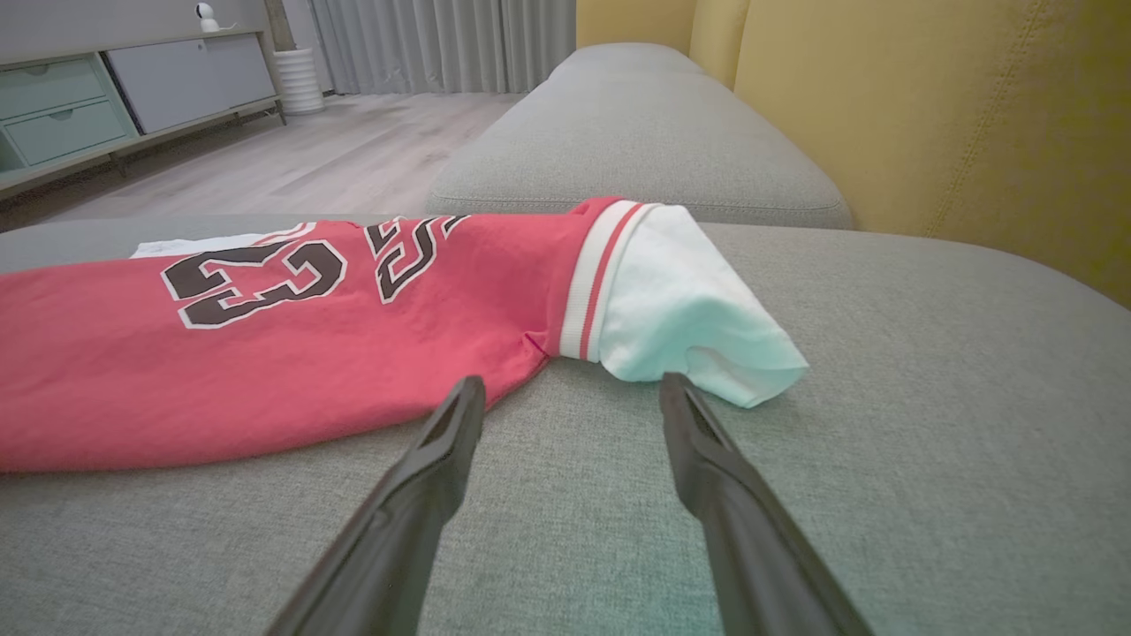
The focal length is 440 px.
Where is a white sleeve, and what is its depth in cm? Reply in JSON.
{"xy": [689, 325], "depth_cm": 16.7}
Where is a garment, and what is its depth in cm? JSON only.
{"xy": [284, 341], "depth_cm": 19.7}
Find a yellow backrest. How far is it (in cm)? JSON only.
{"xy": [952, 102], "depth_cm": 40.5}
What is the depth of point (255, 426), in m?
0.16
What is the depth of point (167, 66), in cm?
179.5
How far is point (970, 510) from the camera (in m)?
0.15
